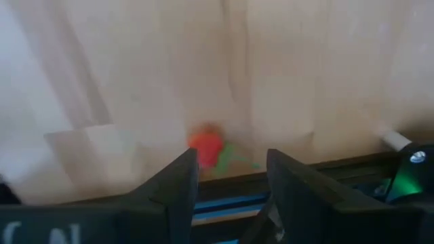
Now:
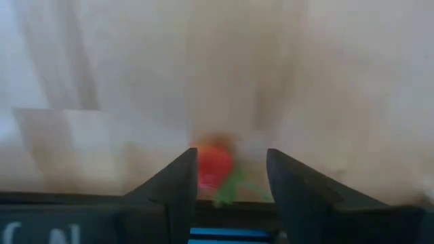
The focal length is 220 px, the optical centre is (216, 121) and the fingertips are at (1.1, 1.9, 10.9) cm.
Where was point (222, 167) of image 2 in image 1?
[216, 149]
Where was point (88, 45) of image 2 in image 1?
[93, 68]
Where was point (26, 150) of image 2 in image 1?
[61, 168]
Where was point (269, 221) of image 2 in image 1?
[262, 186]
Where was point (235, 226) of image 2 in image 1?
[235, 195]
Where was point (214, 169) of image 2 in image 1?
[210, 152]
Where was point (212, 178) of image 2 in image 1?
[209, 159]
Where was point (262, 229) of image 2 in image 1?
[256, 194]
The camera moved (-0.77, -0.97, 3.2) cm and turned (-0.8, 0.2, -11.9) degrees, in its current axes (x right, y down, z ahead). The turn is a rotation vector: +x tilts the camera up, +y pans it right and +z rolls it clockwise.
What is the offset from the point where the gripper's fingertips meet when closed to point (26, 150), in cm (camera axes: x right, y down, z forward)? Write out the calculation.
Match in image 1: (61, 168)
Lens distortion: small
Without the rotation = (61, 168) rotated by (0.8, -0.2, 11.9) degrees = (54, 132)
Disparity in x = 54 - 26 = 28 px
Pixels from centre = 54 - 216 = -162 px
Depth = (focal length * move right - pixels from centre * move ahead) / disparity = (220 * (-0.77) - (-162) * 3.2) / 28 = (-169.4 - (-518.4)) / 28 = 349 / 28 = 12.5 cm
Right of the camera = (x - centre x) * depth / focal length = (26 - 216) * 12.5 / 220 = -10.8 cm
Down from the camera = (y - centre y) * depth / focal length = (150 - 121) * 12.5 / 220 = 1.6 cm
From the fingertips = (right, down, depth) - fingertips = (-10.8, 1.6, 12.5) - (1.1, 1.9, 10.9) = (-11.9, -0.3, 1.6) cm
Would the fingertips close on that exact spot? no
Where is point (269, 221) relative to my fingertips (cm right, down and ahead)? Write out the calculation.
Match in image 1: (262, 186)
Lens distortion: small
Without the rotation = (262, 186) rotated by (0.8, -0.2, 11.9) degrees = (247, 191)
Disparity in y = 191 - 221 = -30 px
Pixels from centre = 191 - 121 = 70 px
Depth = (focal length * move down - pixels from centre * move ahead) / disparity = (220 * (-0.97) - 70 * 3.2) / (-30) = (-213.4 - 224) / (-30) = -437.4 / (-30) = 14.6 cm
Right of the camera = (x - centre x) * depth / focal length = (269 - 216) * 14.6 / 220 = 3.5 cm
Down from the camera = (y - centre y) * depth / focal length = (221 - 121) * 14.6 / 220 = 6.6 cm
From the fingertips = (right, down, depth) - fingertips = (3.5, 6.6, 14.6) - (1.1, 1.9, 10.9) = (2.4, 4.7, 3.7) cm
Would the fingertips close on that exact spot? no
